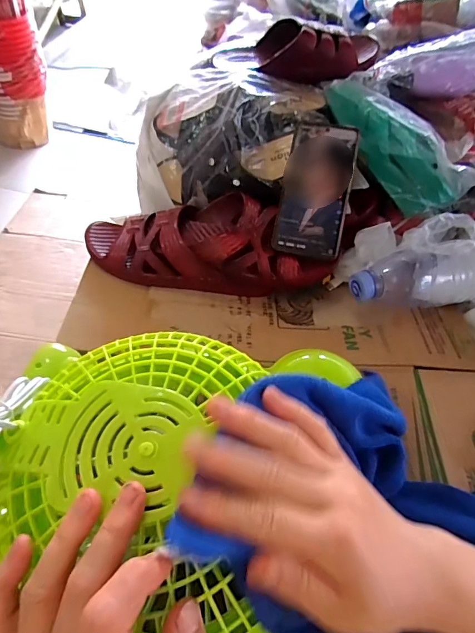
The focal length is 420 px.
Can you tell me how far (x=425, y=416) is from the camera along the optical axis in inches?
15.58

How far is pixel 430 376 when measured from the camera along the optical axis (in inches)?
16.49

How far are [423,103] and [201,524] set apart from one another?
62.1 centimetres

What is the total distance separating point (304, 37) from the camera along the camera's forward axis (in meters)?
0.533

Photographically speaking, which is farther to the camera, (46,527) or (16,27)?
(16,27)

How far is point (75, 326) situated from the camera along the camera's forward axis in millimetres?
443

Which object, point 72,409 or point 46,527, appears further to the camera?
point 72,409

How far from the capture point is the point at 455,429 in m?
0.390

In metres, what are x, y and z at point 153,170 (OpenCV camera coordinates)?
(-0.105, -0.184, 0.534)

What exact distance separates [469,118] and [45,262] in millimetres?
1470

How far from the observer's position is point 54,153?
206.0cm

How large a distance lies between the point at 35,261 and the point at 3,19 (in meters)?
0.992

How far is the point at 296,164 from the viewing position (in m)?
0.492

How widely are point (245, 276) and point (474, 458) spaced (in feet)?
0.931

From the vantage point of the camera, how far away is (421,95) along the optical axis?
1.893ft

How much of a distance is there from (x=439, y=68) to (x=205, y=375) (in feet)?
1.764

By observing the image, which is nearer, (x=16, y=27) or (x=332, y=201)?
(x=332, y=201)

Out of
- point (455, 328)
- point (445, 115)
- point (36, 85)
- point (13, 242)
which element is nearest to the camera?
point (455, 328)

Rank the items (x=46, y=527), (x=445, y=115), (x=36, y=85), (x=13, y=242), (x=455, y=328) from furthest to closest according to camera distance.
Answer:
(x=36, y=85) > (x=13, y=242) > (x=445, y=115) > (x=455, y=328) > (x=46, y=527)

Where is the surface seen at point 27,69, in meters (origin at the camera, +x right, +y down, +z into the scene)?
(-0.912, -1.071, 1.842)

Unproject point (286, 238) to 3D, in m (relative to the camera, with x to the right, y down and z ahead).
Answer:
(0.056, -0.089, 0.483)

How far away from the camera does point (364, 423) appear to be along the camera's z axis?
0.989 ft

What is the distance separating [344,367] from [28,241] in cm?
161.8
